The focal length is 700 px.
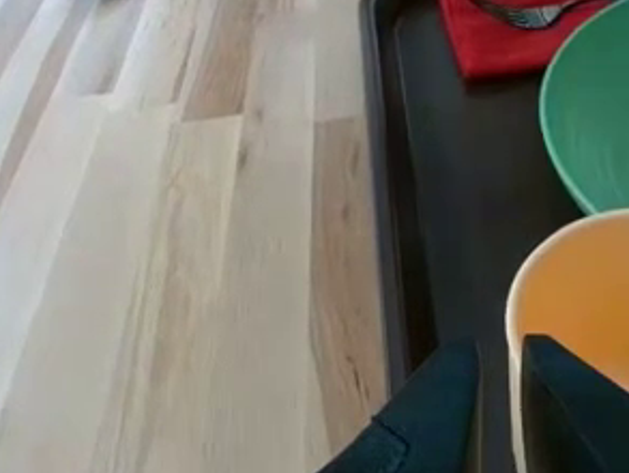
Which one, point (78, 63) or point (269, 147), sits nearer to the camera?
point (269, 147)

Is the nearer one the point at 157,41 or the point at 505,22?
the point at 505,22

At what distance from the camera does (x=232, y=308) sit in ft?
1.11

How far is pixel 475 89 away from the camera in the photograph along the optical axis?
41.1cm

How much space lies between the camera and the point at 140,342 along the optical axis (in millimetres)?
337

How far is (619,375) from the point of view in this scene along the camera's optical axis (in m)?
0.25

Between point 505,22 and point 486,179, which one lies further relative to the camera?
point 505,22

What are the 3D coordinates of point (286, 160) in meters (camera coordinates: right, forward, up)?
(-0.014, 0.406, 0.043)

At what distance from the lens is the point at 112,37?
545mm

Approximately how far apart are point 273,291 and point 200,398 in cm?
6.1

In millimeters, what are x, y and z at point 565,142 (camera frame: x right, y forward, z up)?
(120, 318, 45)

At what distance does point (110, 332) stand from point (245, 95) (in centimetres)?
18.3

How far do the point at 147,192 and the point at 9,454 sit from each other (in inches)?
6.14

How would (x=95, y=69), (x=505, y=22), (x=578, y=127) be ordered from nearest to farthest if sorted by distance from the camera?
(x=578, y=127), (x=505, y=22), (x=95, y=69)

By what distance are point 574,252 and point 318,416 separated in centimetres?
13.2

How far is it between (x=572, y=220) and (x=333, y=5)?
0.899 ft

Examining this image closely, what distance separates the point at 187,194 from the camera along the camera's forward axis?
403 mm

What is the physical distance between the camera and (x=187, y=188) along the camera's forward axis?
16.05 inches

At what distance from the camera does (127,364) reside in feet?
1.08

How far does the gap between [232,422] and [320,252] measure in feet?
0.31

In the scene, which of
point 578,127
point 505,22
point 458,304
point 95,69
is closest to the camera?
point 458,304

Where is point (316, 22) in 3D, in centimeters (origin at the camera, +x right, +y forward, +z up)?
(0.3, 50.5, 15.2)

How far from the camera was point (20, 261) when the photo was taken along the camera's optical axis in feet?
1.29
